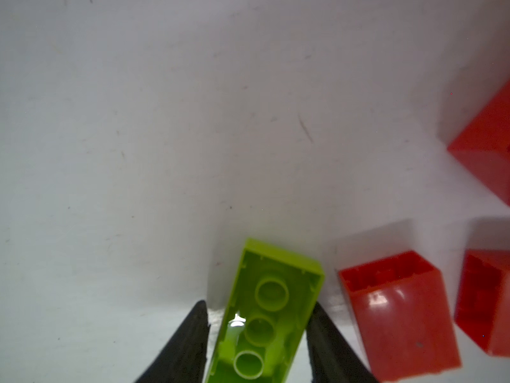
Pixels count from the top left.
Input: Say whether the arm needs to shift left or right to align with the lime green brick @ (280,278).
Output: Right
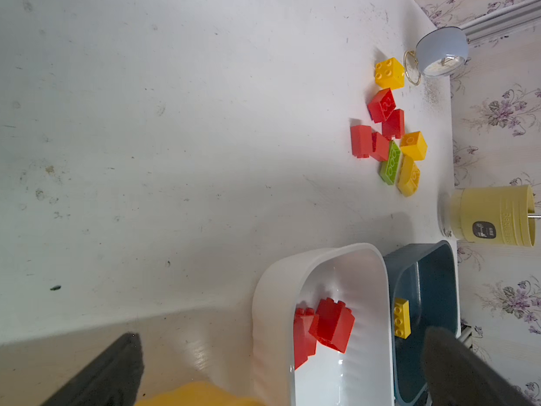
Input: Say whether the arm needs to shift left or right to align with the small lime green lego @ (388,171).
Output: Right
